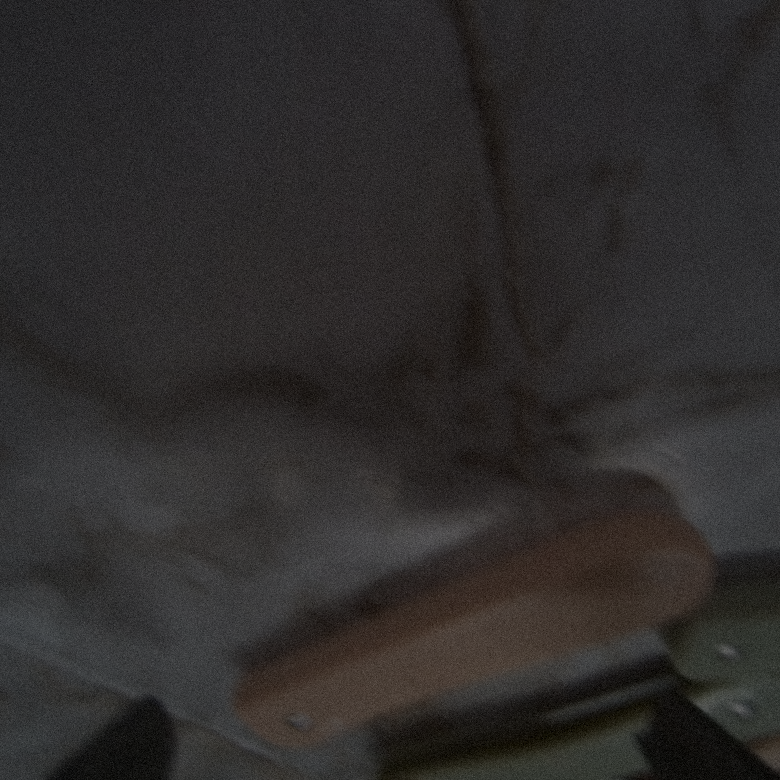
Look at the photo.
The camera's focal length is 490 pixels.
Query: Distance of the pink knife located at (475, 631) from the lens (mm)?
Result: 91 mm
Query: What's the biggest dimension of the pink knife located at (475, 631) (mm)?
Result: 98 mm
